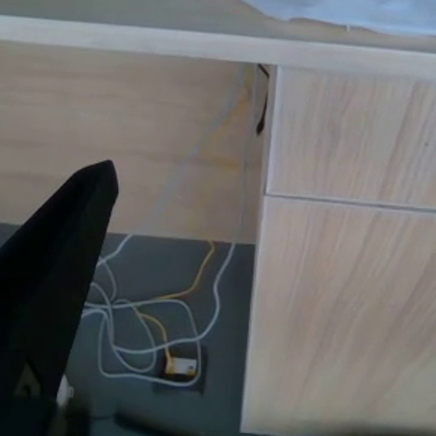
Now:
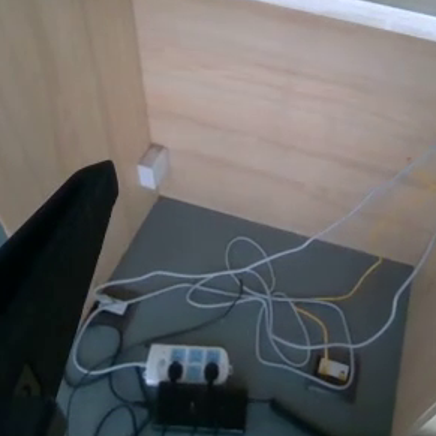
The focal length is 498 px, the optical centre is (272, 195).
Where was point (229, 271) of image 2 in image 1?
hidden
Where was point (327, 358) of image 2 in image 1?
[171, 357]
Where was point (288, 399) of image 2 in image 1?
[134, 407]
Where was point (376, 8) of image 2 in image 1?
out of view
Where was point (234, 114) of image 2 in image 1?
[22, 126]
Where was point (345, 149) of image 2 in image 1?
[144, 143]
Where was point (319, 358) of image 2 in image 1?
[165, 358]
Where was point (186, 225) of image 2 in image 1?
hidden
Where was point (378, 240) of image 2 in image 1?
[215, 227]
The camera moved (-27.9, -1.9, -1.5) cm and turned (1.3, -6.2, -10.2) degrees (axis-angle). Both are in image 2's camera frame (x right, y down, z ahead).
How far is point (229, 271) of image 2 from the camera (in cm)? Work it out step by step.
Match in image 1: hidden, so can't triangulate
Depth by eye ≈ 119.9 cm
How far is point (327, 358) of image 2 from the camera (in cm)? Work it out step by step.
Match in image 1: (171, 357)
Lens distortion: small
Without the rotation = (171, 357) rotated by (-1.3, 6.2, 10.2) degrees = (198, 351)
Parallax in x = 198 - 327 = -129 px
Pixels from centre = 198 - 272 = -74 px
Depth = (focal length · move right - pixels from centre · move ahead) / parallax = (498 · (-27.9) - (-74) · (-1.5)) / (-129) = (-13894.2 - 111) / (-129) = -14005.2 / (-129) = 108.6 cm
